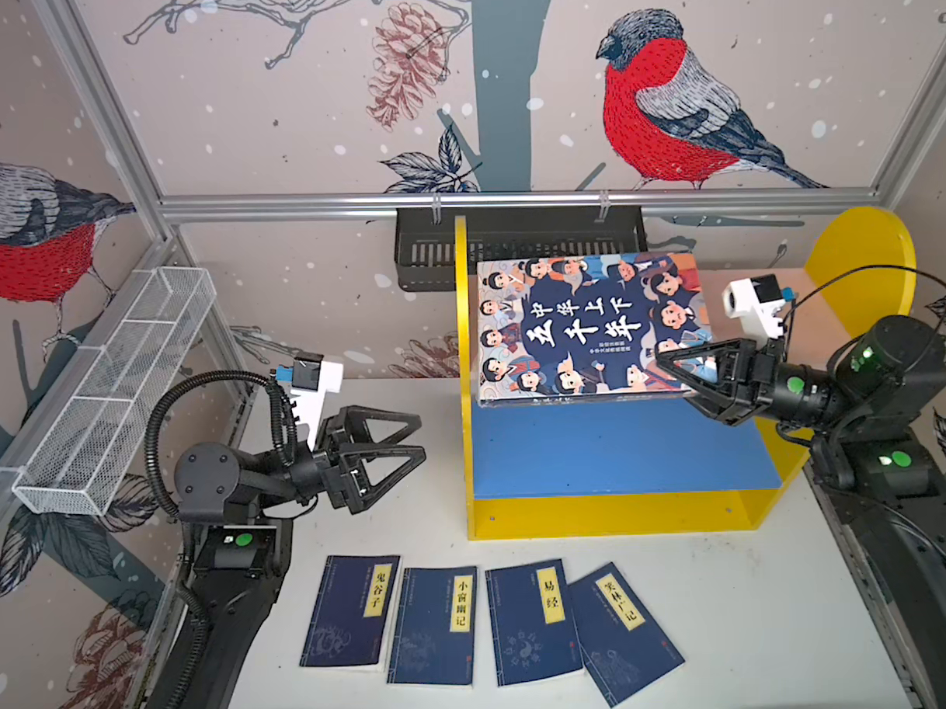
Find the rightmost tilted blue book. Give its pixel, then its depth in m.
(619, 640), 0.858 m
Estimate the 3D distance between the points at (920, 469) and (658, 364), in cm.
23.8
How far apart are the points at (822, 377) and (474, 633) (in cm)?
59.3
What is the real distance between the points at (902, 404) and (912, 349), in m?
0.045
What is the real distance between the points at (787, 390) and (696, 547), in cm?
51.6
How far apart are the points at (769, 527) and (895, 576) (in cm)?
54.9
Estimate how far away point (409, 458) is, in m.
0.544
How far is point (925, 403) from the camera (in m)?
0.473
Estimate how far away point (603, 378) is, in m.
0.562
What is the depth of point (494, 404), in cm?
56.9
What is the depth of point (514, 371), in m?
0.574
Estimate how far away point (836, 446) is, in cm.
50.5
